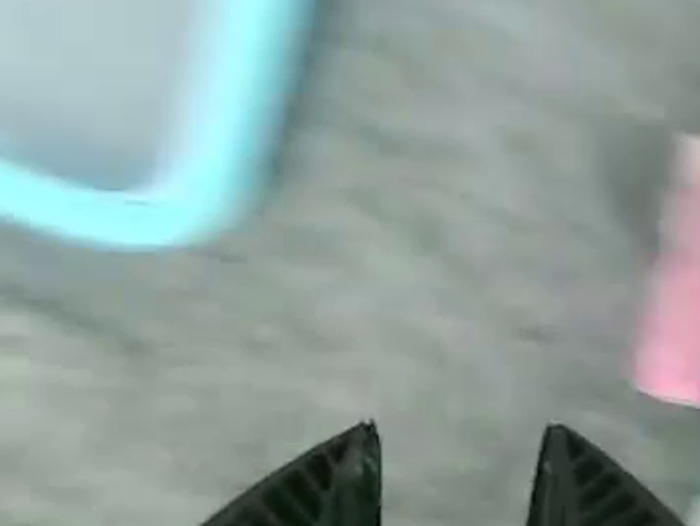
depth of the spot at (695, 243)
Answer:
0.195 m
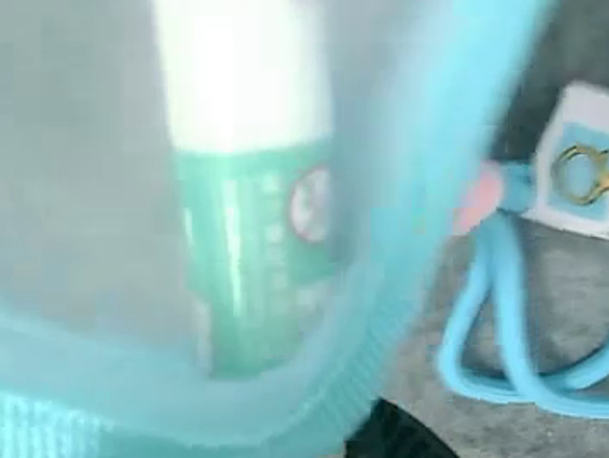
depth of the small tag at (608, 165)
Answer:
0.168 m
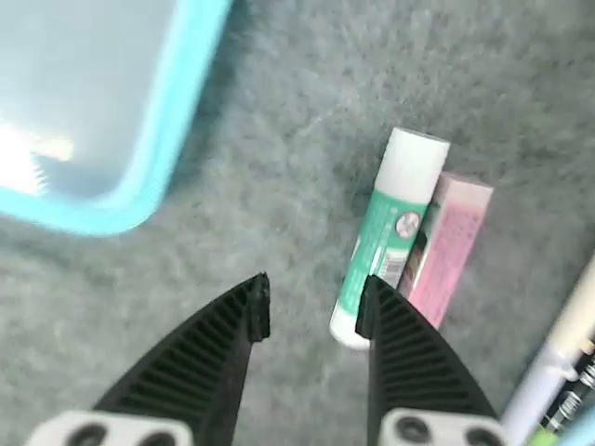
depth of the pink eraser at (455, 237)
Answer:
0.152 m
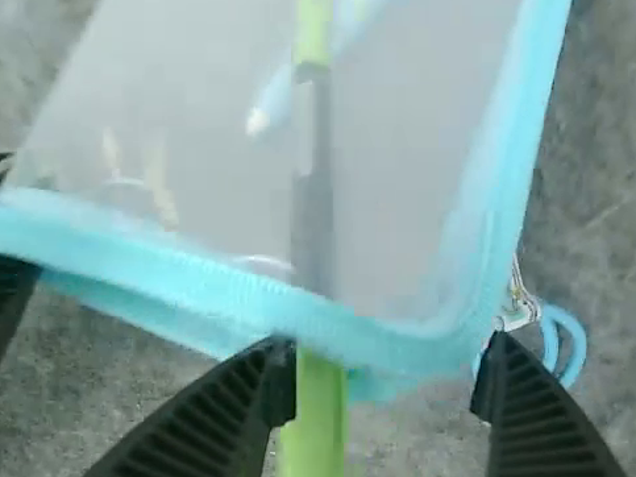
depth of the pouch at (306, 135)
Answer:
0.228 m
